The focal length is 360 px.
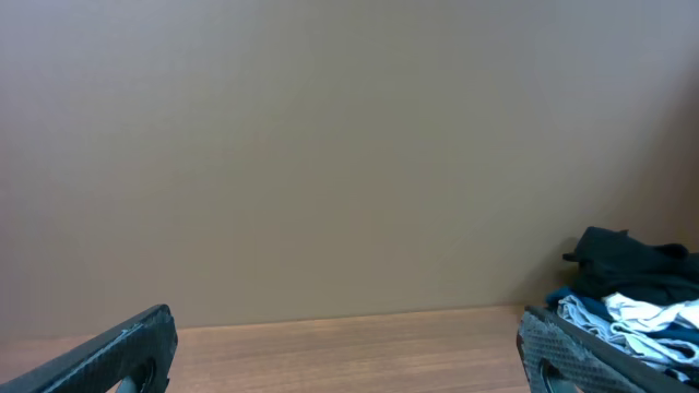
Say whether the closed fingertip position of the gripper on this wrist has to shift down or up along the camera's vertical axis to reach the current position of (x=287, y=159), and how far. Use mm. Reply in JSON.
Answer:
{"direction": "up", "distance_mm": 96}

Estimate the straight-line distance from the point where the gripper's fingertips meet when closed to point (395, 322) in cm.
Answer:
60.5

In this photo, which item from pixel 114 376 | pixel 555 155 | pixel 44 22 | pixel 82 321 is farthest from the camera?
pixel 555 155

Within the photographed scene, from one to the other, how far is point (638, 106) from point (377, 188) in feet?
1.821

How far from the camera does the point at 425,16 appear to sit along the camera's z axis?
570 mm

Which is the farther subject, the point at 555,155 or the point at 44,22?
the point at 555,155

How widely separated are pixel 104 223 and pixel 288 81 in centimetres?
36.3

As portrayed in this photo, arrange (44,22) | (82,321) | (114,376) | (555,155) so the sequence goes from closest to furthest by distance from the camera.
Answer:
(114,376), (44,22), (82,321), (555,155)

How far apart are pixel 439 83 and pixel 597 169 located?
1.292 ft

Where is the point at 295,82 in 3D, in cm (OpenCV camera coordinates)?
(-8.6, -18.2, 55.7)

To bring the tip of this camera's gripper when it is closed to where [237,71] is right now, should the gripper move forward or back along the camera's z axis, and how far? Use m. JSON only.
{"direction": "forward", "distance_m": 0.441}

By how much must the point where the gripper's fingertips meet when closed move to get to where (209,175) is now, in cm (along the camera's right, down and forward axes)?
(-22.4, -7.0, 46.8)

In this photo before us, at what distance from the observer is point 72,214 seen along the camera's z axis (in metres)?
0.534

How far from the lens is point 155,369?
0.086m

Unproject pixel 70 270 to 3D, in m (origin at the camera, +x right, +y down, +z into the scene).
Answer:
(-0.440, 0.114, 0.551)

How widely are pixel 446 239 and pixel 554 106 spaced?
1.053ft

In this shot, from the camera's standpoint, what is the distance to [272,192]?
0.590 meters

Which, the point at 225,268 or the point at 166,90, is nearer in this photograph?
the point at 166,90

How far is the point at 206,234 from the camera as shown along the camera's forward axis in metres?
0.583

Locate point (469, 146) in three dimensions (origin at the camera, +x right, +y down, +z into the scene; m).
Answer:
(0.215, -0.093, 0.643)

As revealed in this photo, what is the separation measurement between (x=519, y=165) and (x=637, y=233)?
0.359 m

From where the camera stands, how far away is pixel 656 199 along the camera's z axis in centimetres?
76.7

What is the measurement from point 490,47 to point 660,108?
0.407 m

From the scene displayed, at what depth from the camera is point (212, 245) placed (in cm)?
58.9

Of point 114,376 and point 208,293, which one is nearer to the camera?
point 114,376

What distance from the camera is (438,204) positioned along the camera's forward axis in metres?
0.659

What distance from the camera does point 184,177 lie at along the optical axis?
555 mm
